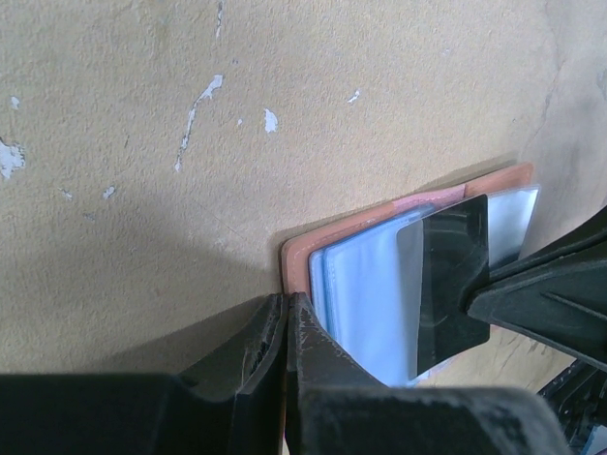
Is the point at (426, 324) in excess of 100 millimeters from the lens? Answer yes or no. Yes
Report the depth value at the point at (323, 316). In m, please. 0.157 meters
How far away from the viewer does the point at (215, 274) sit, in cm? 13.5 centimeters
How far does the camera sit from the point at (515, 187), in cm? 22.4 centimeters
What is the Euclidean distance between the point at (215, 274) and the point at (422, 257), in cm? 9.5 centimeters
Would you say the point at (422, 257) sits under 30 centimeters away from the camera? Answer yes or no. Yes
